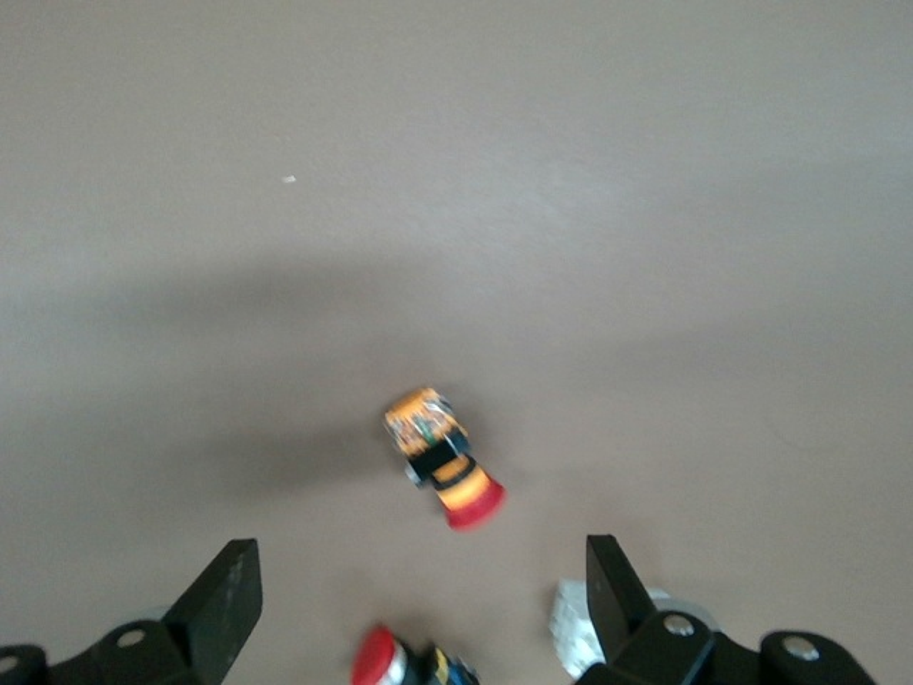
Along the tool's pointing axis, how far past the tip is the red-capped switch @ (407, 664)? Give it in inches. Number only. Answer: 5.7
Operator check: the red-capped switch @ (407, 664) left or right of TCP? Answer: left
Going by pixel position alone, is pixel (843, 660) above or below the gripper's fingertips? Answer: below
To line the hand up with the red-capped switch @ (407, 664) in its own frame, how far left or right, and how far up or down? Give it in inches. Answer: left by 0.7, down by 5.8
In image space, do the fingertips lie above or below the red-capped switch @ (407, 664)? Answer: above
